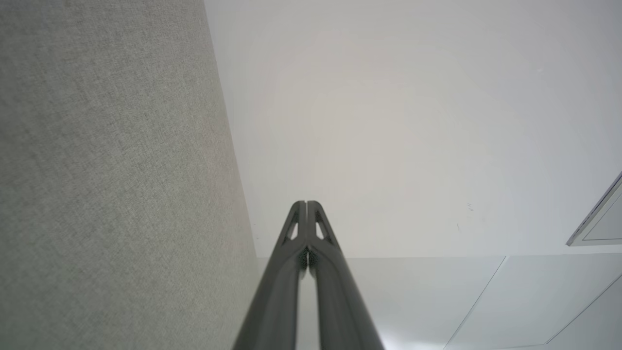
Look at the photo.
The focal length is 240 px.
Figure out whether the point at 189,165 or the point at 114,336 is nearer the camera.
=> the point at 114,336
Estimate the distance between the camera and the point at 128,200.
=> 172mm
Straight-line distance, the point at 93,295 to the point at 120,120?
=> 118mm
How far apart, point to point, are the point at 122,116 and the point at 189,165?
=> 94mm
